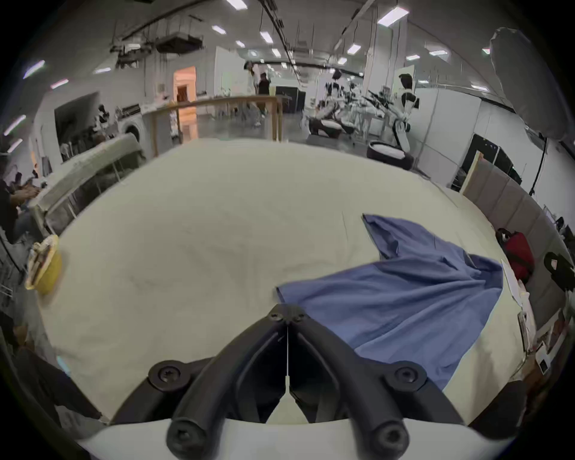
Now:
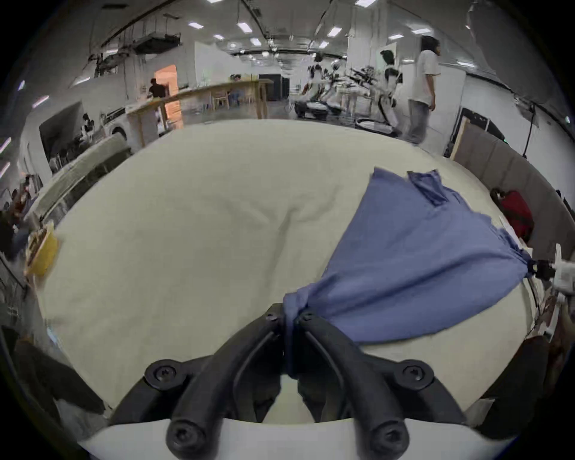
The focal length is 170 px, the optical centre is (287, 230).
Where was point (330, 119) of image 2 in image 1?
[343, 137]
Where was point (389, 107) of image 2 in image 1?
[402, 132]
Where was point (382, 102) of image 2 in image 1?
[396, 127]
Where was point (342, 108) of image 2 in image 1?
[355, 127]
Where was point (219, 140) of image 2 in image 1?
[235, 167]
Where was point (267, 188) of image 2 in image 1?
[289, 248]
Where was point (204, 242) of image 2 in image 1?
[228, 313]
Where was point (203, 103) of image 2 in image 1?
[218, 110]
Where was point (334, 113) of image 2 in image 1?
[347, 132]
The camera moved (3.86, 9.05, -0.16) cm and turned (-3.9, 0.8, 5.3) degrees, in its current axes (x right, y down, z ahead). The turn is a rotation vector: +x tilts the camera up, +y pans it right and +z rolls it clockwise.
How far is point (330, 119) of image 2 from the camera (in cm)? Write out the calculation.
Match in image 1: (343, 137)
Lens distortion: too large to triangulate
Estimated depth ≈ 332.2 cm
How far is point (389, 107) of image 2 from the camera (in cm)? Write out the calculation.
Match in image 1: (402, 132)
Lens distortion: too large to triangulate
Estimated depth ≈ 171.2 cm
